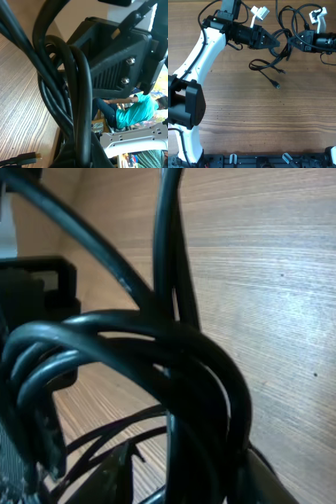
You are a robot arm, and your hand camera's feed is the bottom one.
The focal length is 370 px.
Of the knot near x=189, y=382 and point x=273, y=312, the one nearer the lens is the knot near x=189, y=382.
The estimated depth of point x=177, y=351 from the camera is 9.2 cm.
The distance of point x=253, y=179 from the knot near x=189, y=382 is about 41.8 cm.
